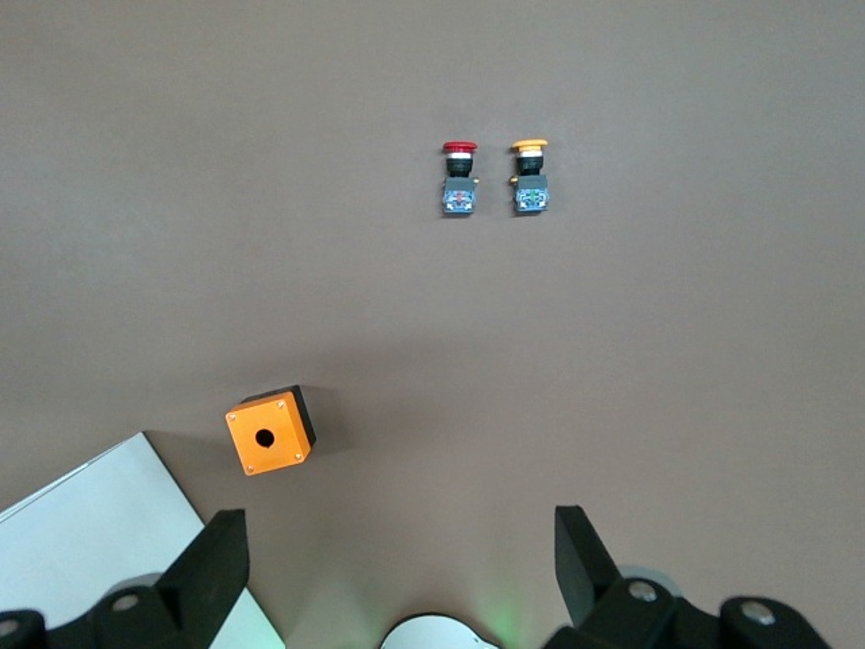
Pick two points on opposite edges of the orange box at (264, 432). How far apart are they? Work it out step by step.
Physical span ~ 8.5 cm
Edges: (234, 442), (308, 419)
Span in pixels = sqrt((308 - 234)**2 + (442 - 419)**2) = 77 px
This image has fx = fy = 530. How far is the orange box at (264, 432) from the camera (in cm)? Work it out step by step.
Distance = focal length * physical span / span in pixels = 530 * 8.5 / 77 = 58.5 cm
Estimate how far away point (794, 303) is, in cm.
62.1
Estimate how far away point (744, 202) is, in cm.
60.2
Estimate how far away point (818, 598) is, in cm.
68.6
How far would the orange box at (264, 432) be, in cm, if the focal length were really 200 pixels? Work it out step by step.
Distance = focal length * physical span / span in pixels = 200 * 8.5 / 77 = 22.1 cm
